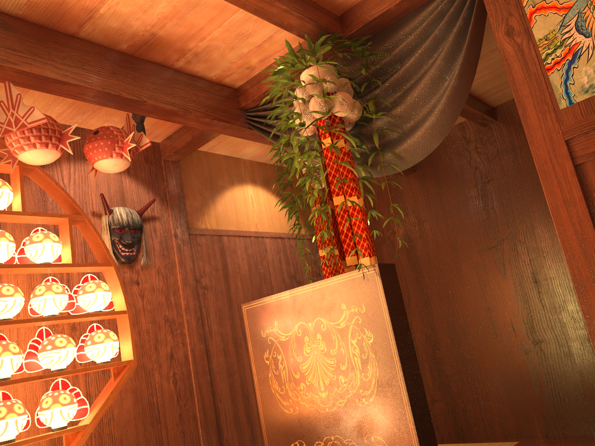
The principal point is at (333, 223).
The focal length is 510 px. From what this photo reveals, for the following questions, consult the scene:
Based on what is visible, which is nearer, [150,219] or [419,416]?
[419,416]

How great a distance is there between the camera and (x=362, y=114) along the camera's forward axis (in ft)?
8.17

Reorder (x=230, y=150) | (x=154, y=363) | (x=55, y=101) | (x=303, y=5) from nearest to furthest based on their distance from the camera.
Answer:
1. (x=303, y=5)
2. (x=55, y=101)
3. (x=154, y=363)
4. (x=230, y=150)

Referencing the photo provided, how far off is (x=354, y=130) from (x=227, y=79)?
2.92ft

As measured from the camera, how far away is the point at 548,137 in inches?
74.9

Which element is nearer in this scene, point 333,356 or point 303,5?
point 333,356

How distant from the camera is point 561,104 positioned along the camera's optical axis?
188 cm

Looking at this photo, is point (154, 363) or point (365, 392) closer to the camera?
point (365, 392)

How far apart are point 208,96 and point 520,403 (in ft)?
10.3

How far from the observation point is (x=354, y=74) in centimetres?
265

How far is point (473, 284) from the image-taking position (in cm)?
418

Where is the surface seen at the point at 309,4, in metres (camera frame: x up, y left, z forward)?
(1.01, 0.11, 2.39)

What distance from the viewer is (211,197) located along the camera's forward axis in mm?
3729

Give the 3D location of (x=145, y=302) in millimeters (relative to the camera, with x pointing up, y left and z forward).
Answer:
(-480, 1129, 3087)

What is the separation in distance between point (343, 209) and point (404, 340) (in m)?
0.63

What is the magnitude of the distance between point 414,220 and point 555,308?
4.47 feet

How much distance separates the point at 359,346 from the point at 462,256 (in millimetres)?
2342

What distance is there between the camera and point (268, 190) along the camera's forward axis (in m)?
4.23

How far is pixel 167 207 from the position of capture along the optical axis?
3.41 meters

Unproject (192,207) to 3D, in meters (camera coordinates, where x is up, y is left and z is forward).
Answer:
(0.11, 0.98, 3.57)

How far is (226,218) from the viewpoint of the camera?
3.78m

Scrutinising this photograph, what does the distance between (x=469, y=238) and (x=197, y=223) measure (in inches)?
85.4

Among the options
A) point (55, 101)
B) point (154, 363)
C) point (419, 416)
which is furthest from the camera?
point (154, 363)
